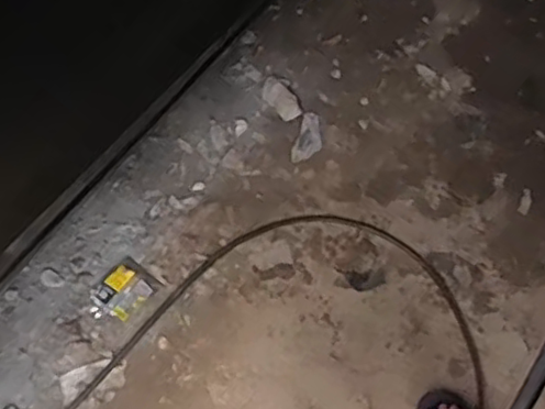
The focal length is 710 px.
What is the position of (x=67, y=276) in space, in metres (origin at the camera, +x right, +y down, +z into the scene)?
(-0.463, 0.163, 1.622)

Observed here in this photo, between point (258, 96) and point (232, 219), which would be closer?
point (232, 219)

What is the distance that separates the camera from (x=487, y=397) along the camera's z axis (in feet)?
5.054

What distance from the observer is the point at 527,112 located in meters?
1.880

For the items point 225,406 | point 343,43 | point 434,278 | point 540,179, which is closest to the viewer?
point 225,406

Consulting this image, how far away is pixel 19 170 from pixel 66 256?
0.224 metres

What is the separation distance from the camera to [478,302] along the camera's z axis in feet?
5.359

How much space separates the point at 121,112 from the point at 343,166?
57.1cm

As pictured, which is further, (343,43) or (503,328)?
(343,43)

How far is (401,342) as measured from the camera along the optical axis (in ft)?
5.172

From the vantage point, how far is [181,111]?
72.23 inches

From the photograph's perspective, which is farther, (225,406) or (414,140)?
(414,140)

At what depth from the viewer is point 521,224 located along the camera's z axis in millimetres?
1750

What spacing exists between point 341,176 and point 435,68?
18.04 inches

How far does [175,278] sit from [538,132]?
3.360 ft

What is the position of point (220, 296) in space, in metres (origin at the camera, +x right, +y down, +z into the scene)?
(-0.117, 0.206, 1.601)

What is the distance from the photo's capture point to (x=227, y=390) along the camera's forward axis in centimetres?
150.8

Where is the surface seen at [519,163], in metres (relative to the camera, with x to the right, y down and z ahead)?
(0.641, -0.107, 1.823)

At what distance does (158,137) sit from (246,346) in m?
0.586

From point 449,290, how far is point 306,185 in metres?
0.430

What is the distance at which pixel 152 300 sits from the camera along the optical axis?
5.236ft

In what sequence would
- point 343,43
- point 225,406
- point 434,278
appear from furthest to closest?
point 343,43 → point 434,278 → point 225,406

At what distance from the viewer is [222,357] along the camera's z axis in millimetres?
1531
